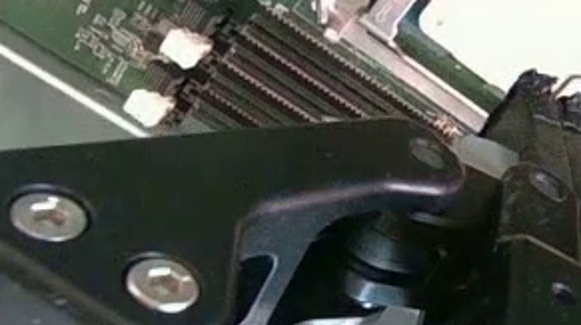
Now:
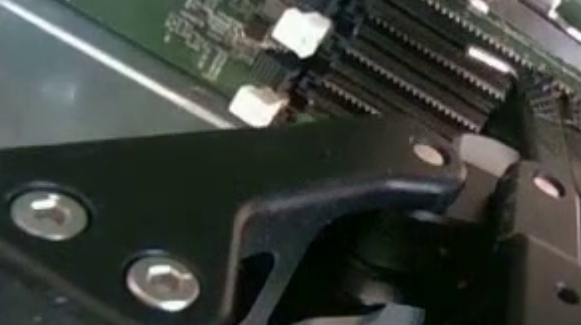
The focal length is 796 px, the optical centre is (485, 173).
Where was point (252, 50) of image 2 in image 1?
[147, 61]
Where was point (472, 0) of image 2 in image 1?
[327, 30]
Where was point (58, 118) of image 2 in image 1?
out of view
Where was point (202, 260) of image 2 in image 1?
on the gripper
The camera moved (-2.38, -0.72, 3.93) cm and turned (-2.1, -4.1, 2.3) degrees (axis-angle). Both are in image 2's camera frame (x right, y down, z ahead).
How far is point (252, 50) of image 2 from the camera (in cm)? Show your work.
Same point in image 1: (147, 61)
Lens distortion: small
With the camera's turn undone = (147, 61) rotated by (2.1, 4.1, -2.3) degrees = (206, 47)
Disparity in x = 206 − 252 = -46 px
Pixels from centre = 206 − 485 = -279 px
Depth = (focal length × move right − pixels from centre × move ahead) ÷ disparity = (796 × (-2.38) − (-279) × 3.93) ÷ (-46) = (-1894.48 − (-1096.47)) ÷ (-46) = -798.01 ÷ (-46) = 17.3 cm
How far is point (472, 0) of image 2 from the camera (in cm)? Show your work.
Same point in image 1: (327, 30)
Lens distortion: small
With the camera's turn undone = (327, 30) rotated by (2.1, 4.1, -2.3) degrees = (378, 7)
Disparity in x = 378 − 472 = -94 px
Pixels from centre = 378 − 485 = -107 px
Depth = (focal length × move right − pixels from centre × move ahead) ÷ disparity = (796 × (-2.38) − (-107) × 3.93) ÷ (-94) = (-1894.48 − (-420.51)) ÷ (-94) = -1473.97 ÷ (-94) = 15.7 cm
